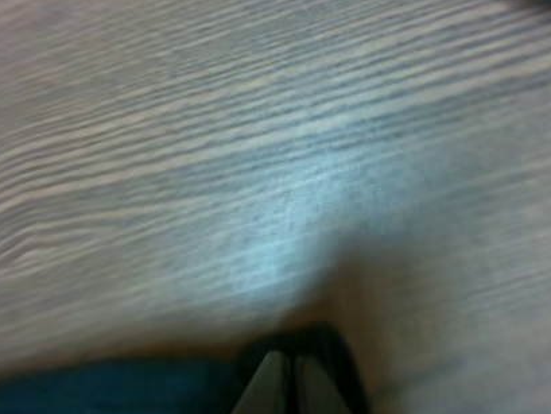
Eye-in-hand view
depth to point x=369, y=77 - 162 mm
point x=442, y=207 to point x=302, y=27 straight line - 85 mm
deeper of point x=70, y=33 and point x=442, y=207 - point x=70, y=33
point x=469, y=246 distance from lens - 151 mm
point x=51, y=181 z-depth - 180 mm
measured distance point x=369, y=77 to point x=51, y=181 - 132 mm
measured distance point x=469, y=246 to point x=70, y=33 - 178 mm
